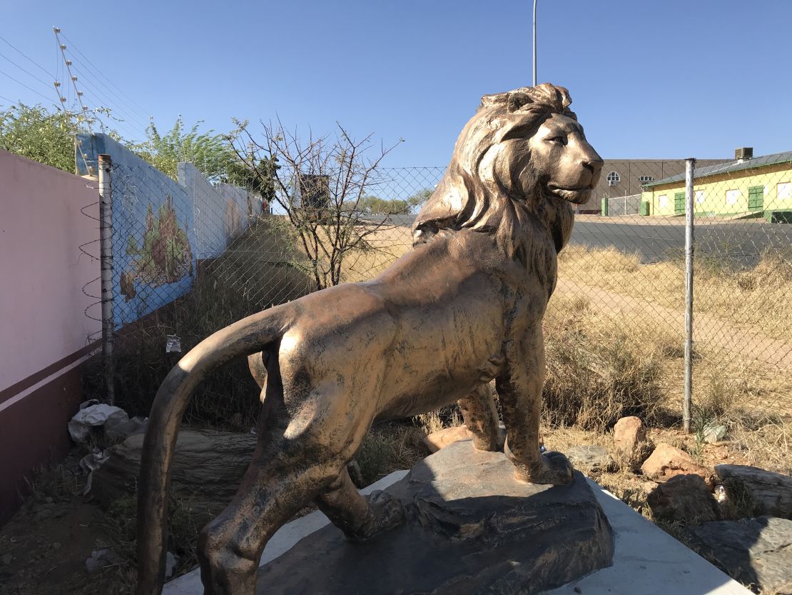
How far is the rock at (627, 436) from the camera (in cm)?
408.2
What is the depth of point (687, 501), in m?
3.059
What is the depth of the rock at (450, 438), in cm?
400.8
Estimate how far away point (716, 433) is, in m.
4.223
